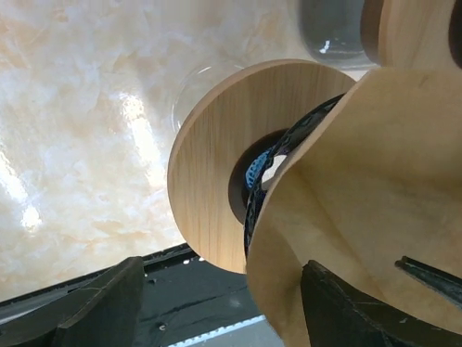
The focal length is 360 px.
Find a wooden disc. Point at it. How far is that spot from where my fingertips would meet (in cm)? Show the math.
Where the fingertips would meet: at (220, 270), depth ≈ 14.9 cm
Wooden disc: at (257, 102), depth ≈ 16.4 cm
Forward = object depth - fingertip depth = 16.4 - 14.9 = 1.5 cm
Right of the fingertips ≈ 1.7 cm
Down from the fingertips ≈ -7.4 cm
Distance = sqrt(forward^2 + right^2 + down^2) = sqrt(1.5^2 + 1.7^2 + (-7.4)^2) = 7.7 cm
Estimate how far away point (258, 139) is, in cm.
17.3
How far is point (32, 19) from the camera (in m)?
0.244
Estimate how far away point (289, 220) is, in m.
0.131
